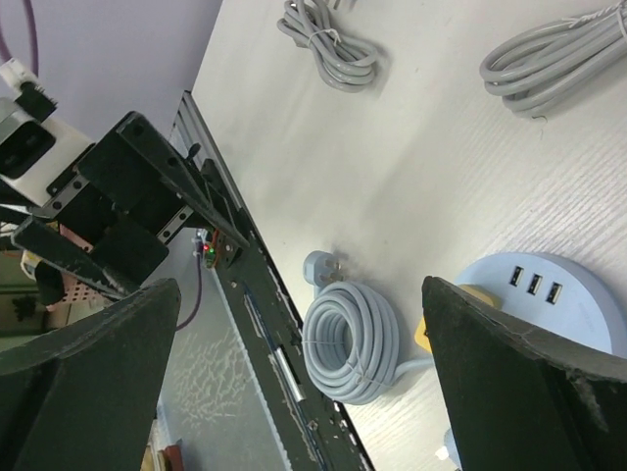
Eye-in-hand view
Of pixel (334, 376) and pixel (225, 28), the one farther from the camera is pixel (225, 28).
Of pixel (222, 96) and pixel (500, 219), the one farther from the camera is pixel (222, 96).
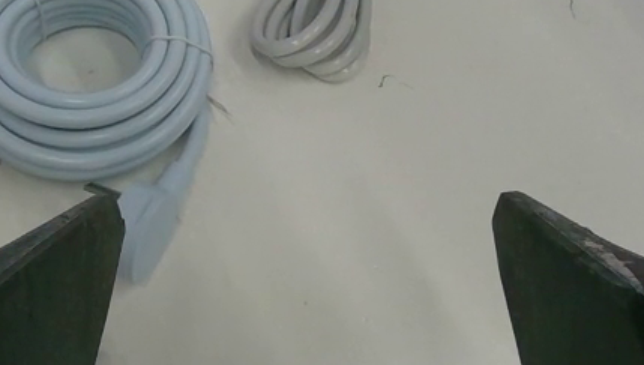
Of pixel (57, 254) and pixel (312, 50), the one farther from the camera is pixel (312, 50).
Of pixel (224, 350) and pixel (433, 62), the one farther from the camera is pixel (433, 62).
